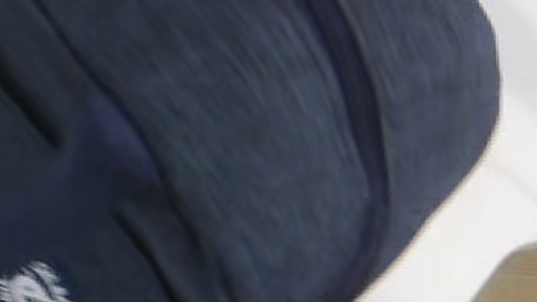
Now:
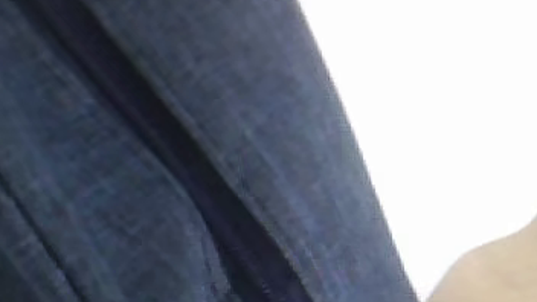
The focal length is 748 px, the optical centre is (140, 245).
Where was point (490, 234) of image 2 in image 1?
out of view
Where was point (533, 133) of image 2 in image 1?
out of view
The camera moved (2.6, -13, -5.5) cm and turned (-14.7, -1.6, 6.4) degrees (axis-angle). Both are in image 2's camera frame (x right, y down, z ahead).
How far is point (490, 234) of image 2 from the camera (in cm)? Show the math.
In image 1: out of view, so can't triangulate
Estimated depth ≈ 44.5 cm
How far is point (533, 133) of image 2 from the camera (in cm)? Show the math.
In image 1: out of view, so can't triangulate
Estimated depth ≈ 45.7 cm
